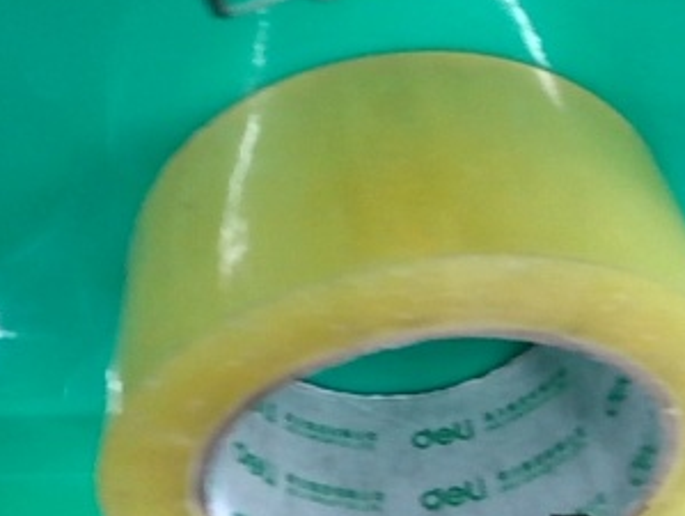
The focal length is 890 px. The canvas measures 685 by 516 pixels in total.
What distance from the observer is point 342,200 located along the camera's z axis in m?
0.129

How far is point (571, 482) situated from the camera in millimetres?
184

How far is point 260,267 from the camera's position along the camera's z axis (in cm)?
12.7

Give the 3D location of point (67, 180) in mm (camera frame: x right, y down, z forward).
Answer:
(-50, -14, 160)

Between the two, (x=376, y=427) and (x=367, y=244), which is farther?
(x=376, y=427)

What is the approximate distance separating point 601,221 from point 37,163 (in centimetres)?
9.6

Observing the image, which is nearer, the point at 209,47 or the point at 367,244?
the point at 367,244

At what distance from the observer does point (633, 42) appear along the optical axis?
14.8cm

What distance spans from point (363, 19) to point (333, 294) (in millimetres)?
49

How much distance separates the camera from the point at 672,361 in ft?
0.439

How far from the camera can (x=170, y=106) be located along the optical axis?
5.92 inches

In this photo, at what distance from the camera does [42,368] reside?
196 mm

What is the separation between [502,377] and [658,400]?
0.067 metres

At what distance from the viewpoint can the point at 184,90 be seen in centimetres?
14.8

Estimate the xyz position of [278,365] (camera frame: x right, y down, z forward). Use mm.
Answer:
(-9, 15, 128)

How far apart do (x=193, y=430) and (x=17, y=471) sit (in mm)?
104

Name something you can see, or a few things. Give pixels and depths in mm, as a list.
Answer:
- tape [408, 239]: 122 mm
